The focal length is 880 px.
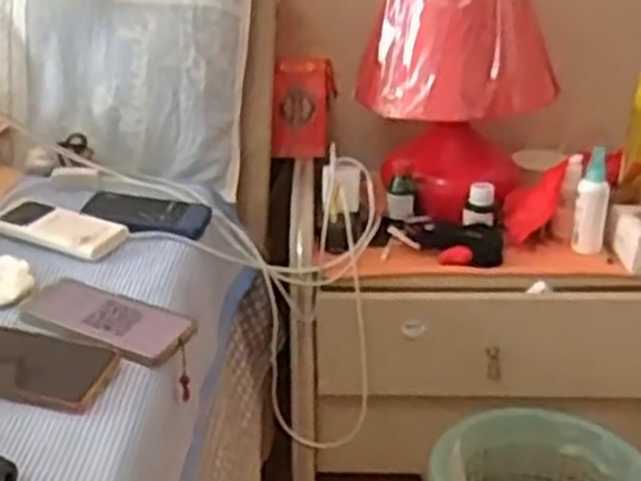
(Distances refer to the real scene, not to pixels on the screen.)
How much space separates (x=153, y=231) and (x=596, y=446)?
0.606 m

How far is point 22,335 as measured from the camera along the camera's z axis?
77.0 centimetres

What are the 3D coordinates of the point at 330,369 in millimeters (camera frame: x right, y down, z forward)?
(13, 165, 1130)

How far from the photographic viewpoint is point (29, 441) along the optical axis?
654 millimetres

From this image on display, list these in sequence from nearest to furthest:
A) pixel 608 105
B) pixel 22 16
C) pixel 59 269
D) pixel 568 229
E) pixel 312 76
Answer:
pixel 59 269 < pixel 22 16 < pixel 568 229 < pixel 312 76 < pixel 608 105

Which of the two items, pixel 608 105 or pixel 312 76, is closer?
pixel 312 76

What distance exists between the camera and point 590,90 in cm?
149.3

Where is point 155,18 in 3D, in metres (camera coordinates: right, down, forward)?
(-0.210, -0.282, 1.108)

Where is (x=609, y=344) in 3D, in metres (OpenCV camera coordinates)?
(0.358, 0.130, 1.133)

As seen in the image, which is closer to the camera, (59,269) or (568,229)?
(59,269)

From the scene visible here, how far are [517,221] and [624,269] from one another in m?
0.149

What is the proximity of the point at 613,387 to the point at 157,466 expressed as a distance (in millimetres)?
662

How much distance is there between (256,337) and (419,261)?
23.2cm

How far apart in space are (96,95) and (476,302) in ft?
1.781

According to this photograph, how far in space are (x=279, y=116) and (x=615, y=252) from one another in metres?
0.513

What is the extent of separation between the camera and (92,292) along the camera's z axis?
2.763 ft

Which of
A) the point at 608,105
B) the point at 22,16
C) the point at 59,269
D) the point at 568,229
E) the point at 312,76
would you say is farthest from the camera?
the point at 608,105

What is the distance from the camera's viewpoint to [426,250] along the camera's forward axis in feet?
3.750

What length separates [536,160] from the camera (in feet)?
4.468

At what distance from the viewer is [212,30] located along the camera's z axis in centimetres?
113.1

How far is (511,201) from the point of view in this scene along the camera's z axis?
1247 mm

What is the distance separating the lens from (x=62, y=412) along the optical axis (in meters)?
0.682

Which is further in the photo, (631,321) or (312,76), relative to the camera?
(312,76)
